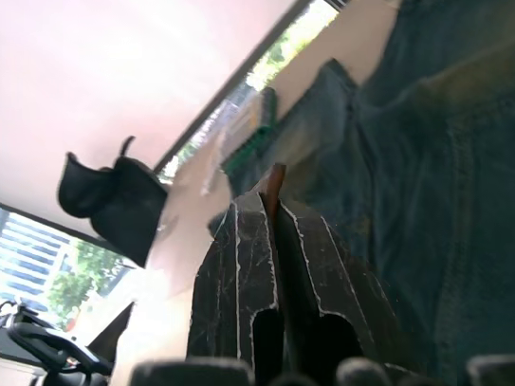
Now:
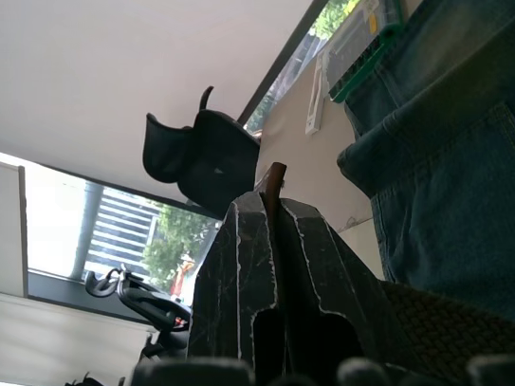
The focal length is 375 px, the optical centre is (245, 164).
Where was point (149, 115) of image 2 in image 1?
[70, 153]
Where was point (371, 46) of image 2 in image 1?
[250, 138]
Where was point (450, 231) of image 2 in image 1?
hidden
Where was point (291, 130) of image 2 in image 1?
[193, 188]
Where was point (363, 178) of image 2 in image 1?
hidden
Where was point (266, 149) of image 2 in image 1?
[171, 200]
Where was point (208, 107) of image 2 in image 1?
[126, 154]
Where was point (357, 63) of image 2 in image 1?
[240, 147]
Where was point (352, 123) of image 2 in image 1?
[230, 194]
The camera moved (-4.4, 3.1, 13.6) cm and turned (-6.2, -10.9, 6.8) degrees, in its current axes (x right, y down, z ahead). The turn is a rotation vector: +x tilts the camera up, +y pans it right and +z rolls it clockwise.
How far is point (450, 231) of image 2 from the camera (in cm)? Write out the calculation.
Match in image 1: hidden, so can't triangulate
Depth by eye ≈ 29.0 cm
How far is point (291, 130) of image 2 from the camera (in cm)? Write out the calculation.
Match in image 1: (193, 188)
Lens distortion: small
Corrected for the turn = (193, 188) rotated by (6.2, 10.9, -6.8) degrees = (265, 149)
Shift in x = 265 - 291 = -26 px
Pixels from centre = 265 - 245 = 20 px
Depth = (focal length × move right - pixels from centre × move ahead) / shift = (375 × (-4.4) - 20 × 13.6) / (-26) = (-1650 - 272) / (-26) = -1922 / (-26) = 73.9 cm
